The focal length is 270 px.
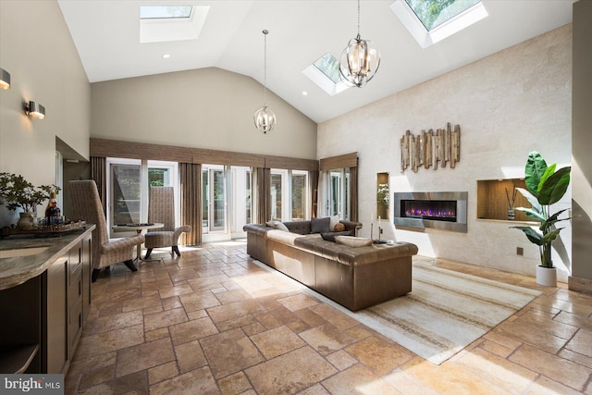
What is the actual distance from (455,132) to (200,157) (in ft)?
18.9

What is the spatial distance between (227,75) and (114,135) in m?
3.18

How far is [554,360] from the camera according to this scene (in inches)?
80.3

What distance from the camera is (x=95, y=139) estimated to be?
18.5 ft

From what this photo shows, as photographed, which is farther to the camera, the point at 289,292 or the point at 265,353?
the point at 289,292

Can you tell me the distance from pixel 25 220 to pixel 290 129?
22.9ft

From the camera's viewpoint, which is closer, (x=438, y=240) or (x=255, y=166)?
(x=438, y=240)

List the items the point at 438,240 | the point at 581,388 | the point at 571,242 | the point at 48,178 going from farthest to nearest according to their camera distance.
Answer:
the point at 438,240, the point at 571,242, the point at 48,178, the point at 581,388

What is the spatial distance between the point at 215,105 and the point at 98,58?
8.92ft

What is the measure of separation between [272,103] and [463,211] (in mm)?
5764

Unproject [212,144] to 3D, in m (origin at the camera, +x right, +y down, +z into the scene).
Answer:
(-2.21, -1.39, 7.05)

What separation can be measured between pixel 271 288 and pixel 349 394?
6.80ft

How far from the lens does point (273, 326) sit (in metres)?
2.58

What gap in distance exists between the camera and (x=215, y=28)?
491 centimetres

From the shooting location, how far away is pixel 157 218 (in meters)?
5.79

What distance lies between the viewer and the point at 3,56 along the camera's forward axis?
1.95 m

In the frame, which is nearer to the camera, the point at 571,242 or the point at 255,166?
the point at 571,242

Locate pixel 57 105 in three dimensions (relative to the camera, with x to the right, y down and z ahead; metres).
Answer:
(-2.94, -1.13, 3.30)

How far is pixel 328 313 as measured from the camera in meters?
2.87

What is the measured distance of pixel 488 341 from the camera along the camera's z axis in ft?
7.58

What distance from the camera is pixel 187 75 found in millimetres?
6676

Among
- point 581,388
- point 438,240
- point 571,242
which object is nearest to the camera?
point 581,388

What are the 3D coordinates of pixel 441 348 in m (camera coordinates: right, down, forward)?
(1.20, 1.24, 2.20)
